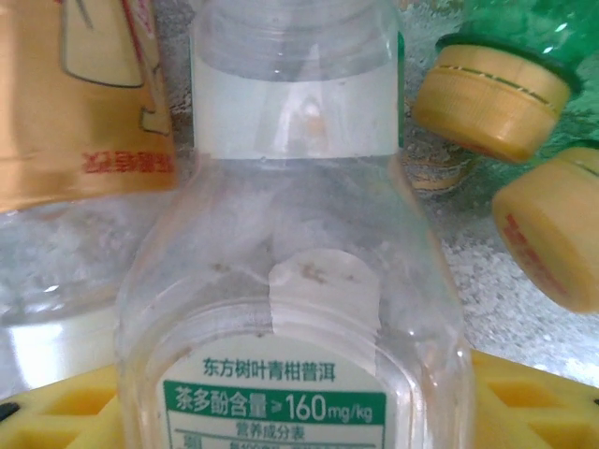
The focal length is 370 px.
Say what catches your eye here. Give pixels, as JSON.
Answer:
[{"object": "clear tea bottle", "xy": [290, 281]}]

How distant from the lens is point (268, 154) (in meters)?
0.10

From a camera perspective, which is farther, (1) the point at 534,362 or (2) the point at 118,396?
(1) the point at 534,362

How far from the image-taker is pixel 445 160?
105mm

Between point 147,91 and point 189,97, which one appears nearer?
point 147,91

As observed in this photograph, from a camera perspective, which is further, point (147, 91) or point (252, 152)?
point (252, 152)

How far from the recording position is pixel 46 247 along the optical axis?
0.12 metres

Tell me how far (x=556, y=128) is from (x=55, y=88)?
0.12 meters

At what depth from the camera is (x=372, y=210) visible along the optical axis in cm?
10.7

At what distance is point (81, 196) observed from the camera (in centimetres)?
6.6

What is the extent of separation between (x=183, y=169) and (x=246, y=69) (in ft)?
0.12

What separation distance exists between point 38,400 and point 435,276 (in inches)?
3.81

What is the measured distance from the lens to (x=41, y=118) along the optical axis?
0.202 ft

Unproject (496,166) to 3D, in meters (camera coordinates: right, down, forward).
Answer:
(0.056, -0.017, 0.103)

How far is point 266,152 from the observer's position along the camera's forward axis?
0.344 feet

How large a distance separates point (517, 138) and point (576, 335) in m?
0.07

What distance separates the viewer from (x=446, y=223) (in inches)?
4.18

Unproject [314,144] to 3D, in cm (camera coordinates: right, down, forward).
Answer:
(0.4, -2.3, 10.5)
